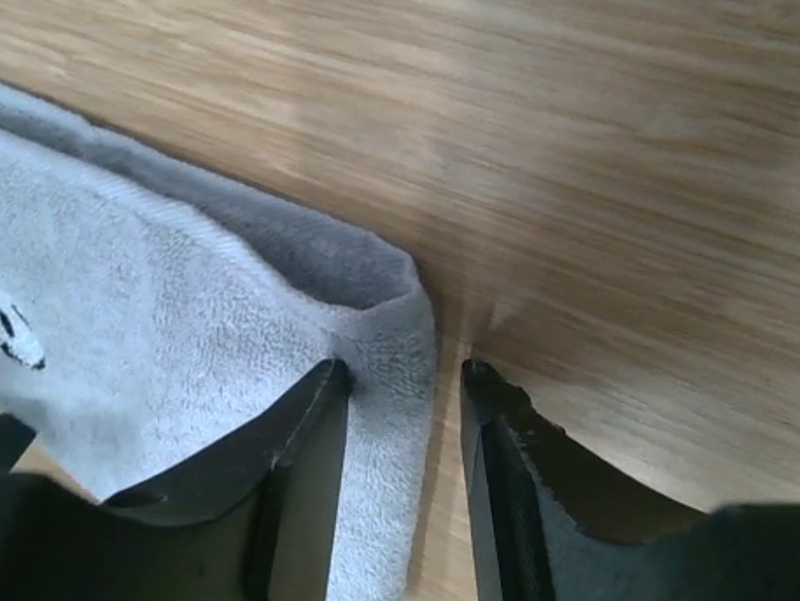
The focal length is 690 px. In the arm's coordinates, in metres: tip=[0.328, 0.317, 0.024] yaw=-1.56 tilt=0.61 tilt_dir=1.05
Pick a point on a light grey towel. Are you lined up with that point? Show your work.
Light grey towel: at (55, 270)
Where the gripper would land if lowered vertically: (401, 374)
Error right in the image ~ -0.104 m
Error up in the image ~ 0.000 m
Image right, in the arm's axes = (cos(yaw), sin(yaw)) = (cos(-1.56), sin(-1.56)) = (0.011, -1.000)
Image up, in the arm's axes = (-sin(yaw), cos(yaw)) = (1.000, 0.011)
Move = error right * image right + error up * image up = -0.104 * (0.011, -1.000) + 0.000 * (1.000, 0.011) = (-0.001, 0.104) m
Target = tip + move = (0.328, 0.317) + (-0.001, 0.104) = (0.327, 0.421) m
Length of the move = sqrt((-0.001)**2 + 0.104**2) = 0.104 m
Lined up (within 0.02 m)? 0.104 >= 0.02, so no
